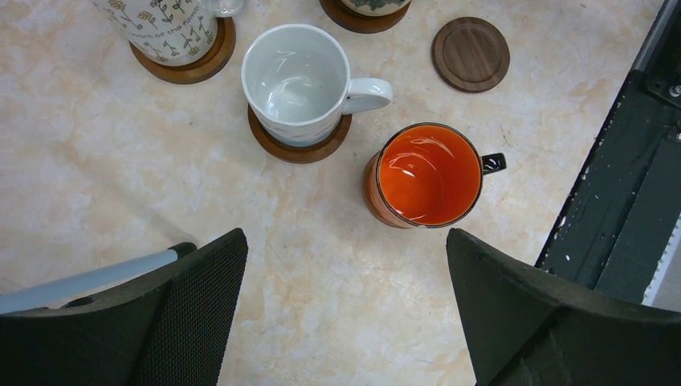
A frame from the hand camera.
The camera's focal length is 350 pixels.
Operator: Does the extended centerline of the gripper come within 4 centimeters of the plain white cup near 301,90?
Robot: no
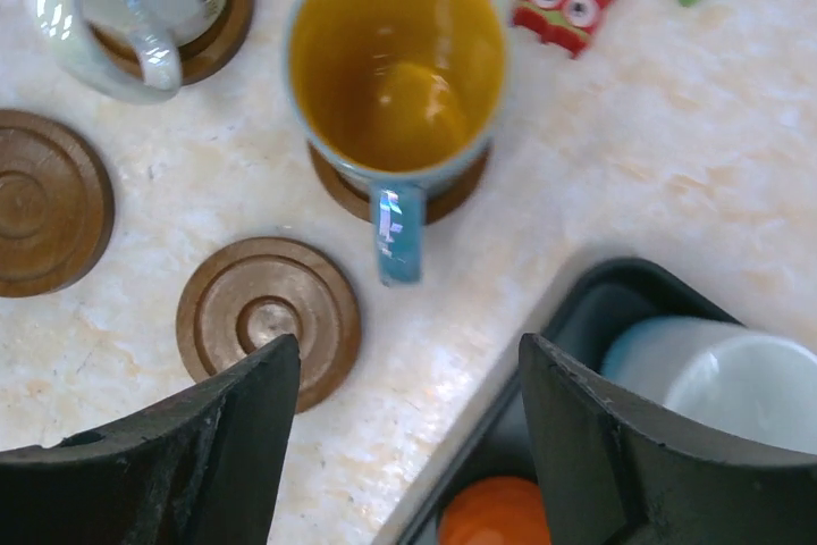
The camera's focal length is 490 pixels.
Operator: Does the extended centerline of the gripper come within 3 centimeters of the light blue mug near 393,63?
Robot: yes
